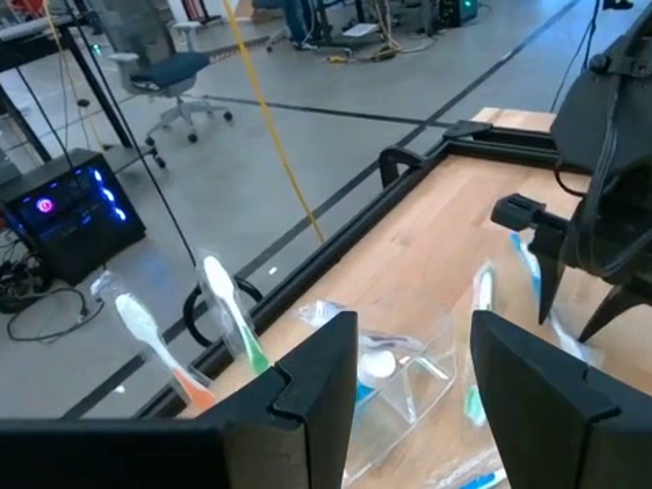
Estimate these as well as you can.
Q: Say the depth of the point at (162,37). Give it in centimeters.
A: Roughly 324.2 centimeters.
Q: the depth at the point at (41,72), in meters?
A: Roughly 2.845 meters.
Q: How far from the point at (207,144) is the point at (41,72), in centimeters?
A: Roughly 101.7 centimeters.
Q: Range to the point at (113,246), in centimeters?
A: Roughly 232.0 centimeters.
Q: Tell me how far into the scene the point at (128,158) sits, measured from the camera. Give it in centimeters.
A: Roughly 301.2 centimeters.
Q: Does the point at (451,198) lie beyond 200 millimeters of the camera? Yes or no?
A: Yes.
